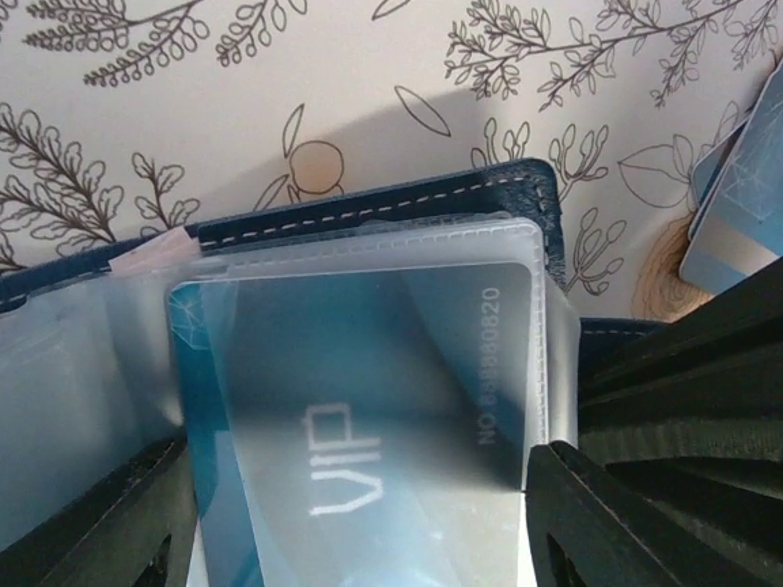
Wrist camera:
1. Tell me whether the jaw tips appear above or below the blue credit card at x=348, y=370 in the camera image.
below
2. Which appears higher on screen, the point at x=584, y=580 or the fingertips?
the fingertips
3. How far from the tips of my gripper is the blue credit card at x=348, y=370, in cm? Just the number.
1.9
